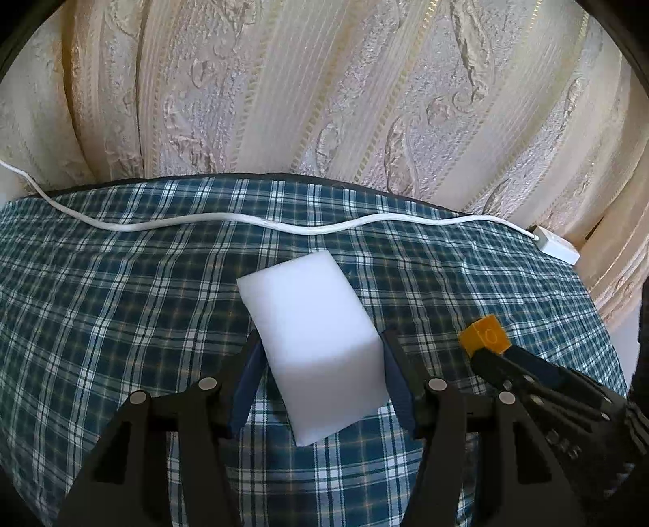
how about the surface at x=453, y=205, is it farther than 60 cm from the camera No.
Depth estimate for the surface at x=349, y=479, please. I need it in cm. 9.4 cm.
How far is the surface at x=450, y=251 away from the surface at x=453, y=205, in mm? 100 mm.
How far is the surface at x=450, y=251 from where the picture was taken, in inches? 9.5 in.
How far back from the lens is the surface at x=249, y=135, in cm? 21.9 cm.
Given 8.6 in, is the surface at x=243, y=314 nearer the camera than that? Yes.
